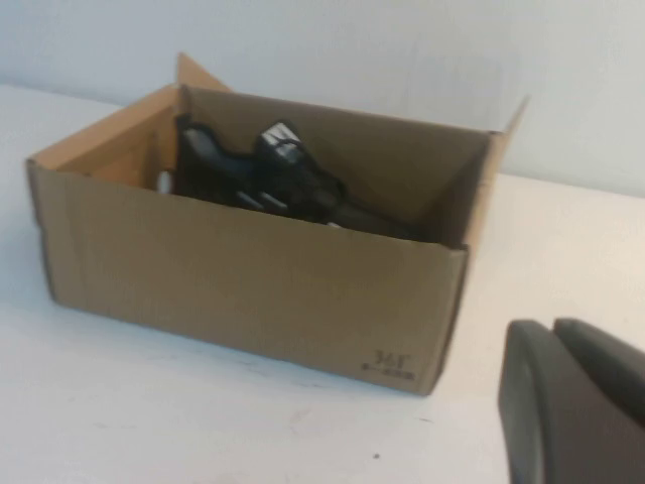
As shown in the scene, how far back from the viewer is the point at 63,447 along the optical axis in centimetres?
38.8

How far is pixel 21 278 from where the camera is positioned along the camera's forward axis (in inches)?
21.16

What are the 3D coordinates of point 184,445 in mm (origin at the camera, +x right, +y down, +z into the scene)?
(-83, 127, 393)

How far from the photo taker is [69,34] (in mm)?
894

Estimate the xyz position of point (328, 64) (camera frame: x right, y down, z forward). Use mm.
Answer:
(18, -236, 775)

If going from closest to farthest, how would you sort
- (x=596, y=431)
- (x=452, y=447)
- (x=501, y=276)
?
(x=596, y=431) < (x=452, y=447) < (x=501, y=276)

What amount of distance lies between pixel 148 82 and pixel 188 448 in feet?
2.097

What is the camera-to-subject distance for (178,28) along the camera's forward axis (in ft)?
2.708

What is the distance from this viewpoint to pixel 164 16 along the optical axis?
2.700 feet

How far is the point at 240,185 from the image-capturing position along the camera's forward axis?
1.769 feet

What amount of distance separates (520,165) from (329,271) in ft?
1.489

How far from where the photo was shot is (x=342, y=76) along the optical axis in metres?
0.776

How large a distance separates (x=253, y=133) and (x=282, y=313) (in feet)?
0.785

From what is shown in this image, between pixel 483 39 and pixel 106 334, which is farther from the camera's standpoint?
pixel 483 39

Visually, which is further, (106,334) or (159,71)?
(159,71)

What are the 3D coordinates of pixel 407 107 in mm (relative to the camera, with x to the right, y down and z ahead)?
(118, -179, 767)

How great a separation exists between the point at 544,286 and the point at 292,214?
0.793 feet

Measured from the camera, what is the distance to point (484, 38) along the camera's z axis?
69.2 centimetres

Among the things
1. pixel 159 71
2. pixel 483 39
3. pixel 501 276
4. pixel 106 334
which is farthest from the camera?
pixel 159 71

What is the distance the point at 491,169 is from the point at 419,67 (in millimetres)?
317

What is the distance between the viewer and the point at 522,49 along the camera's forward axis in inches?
26.97

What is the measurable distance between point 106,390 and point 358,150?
0.305 meters

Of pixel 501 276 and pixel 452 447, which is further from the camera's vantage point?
pixel 501 276
